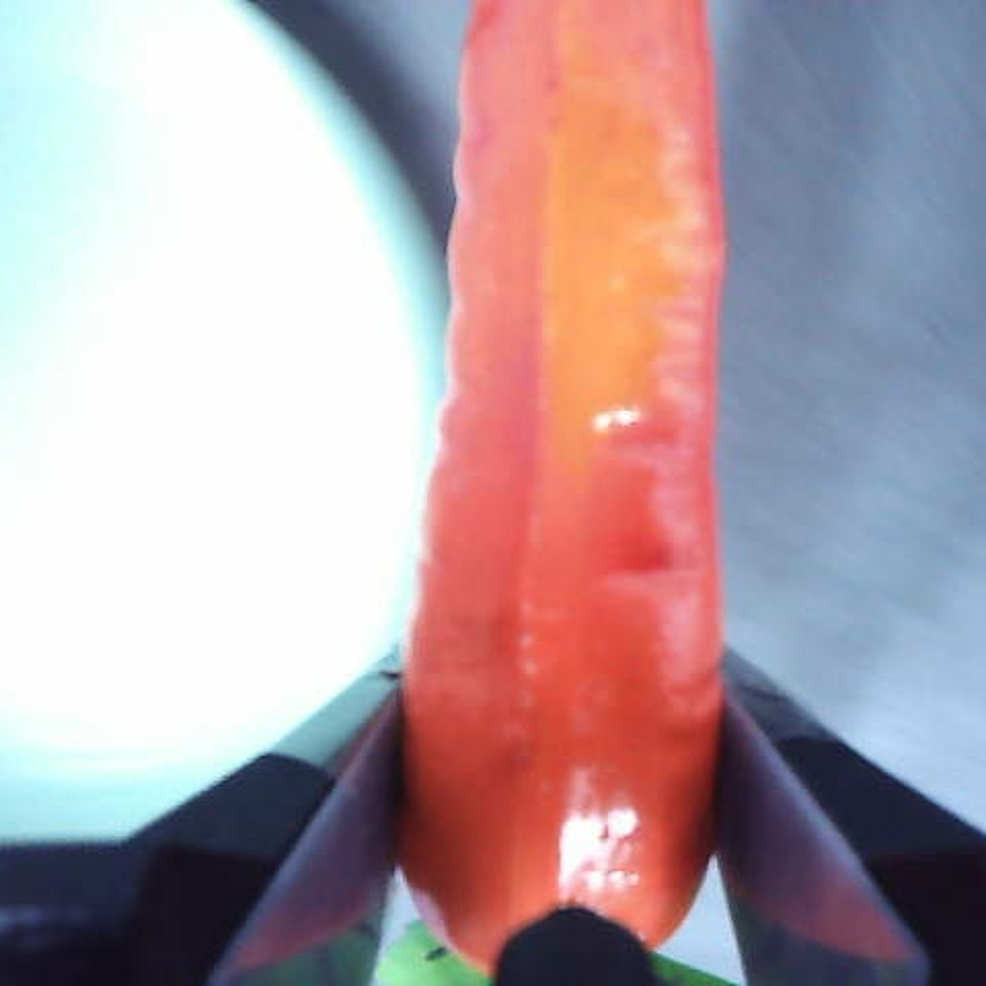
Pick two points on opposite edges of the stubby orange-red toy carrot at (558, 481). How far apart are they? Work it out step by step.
Actual span ≈ 3.2 cm
Edges: (433, 478), (712, 485)
Span in pixels = √((712 - 433)² + (485 - 478)²) = 279 px
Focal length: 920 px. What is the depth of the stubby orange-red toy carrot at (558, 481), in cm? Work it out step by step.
Depth = focal length × actual span / span in pixels = 920 × 3.2 / 279 = 10.6 cm
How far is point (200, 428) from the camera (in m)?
0.202
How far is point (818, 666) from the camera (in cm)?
20.9
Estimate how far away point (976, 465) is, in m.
0.199
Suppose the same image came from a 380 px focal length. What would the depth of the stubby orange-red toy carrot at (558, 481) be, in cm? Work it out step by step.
Depth = focal length × actual span / span in pixels = 380 × 3.2 / 279 = 4.4 cm
